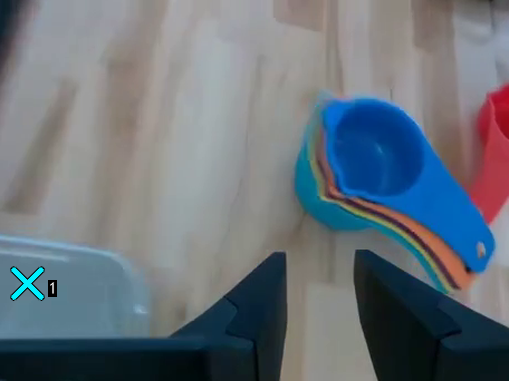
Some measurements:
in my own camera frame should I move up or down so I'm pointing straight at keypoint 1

down

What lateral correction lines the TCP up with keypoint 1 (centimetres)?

15.5cm left

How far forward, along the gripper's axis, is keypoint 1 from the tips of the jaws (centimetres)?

7.6cm

